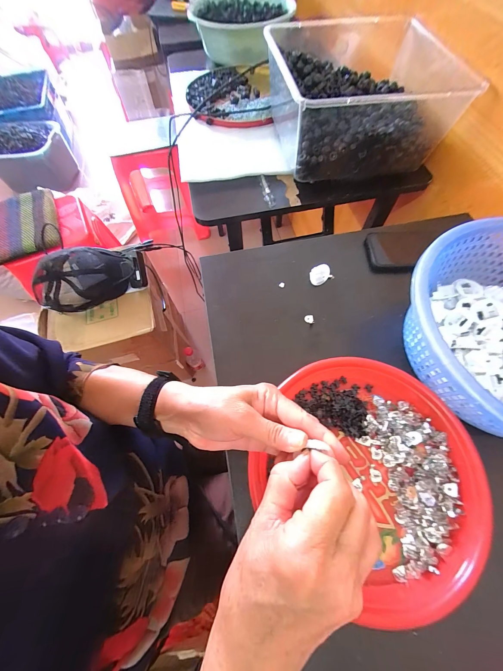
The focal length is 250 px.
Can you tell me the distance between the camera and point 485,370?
11.42 inches

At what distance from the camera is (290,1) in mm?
678

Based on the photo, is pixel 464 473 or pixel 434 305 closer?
pixel 464 473

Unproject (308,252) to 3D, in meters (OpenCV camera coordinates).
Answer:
(0.099, -0.145, 0.438)

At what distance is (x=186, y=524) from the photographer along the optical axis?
13.32 inches

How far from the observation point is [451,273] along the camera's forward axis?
1.199 feet

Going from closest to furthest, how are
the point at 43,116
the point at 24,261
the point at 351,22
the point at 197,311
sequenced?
1. the point at 351,22
2. the point at 24,261
3. the point at 197,311
4. the point at 43,116

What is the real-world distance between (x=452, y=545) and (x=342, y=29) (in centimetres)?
85.4

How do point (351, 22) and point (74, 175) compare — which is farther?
point (74, 175)

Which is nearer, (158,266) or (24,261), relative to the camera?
(24,261)

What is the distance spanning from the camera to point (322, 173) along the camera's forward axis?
0.478 meters

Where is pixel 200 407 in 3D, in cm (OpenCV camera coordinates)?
(-4.5, 6.3, 22.0)

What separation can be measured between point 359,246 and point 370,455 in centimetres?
32.7

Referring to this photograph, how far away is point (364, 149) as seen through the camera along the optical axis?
45.4 centimetres

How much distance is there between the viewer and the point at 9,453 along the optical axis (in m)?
0.187

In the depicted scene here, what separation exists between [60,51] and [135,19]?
1.137 metres

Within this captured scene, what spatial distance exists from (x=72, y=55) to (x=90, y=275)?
207.0 cm

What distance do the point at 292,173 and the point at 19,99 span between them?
1.978m

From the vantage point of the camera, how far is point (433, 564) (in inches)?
9.80

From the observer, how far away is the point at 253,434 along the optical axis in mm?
208

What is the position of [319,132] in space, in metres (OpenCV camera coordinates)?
(0.124, -0.370, 0.458)

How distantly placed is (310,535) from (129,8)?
71.31 inches

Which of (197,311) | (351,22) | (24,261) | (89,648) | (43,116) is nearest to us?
(89,648)
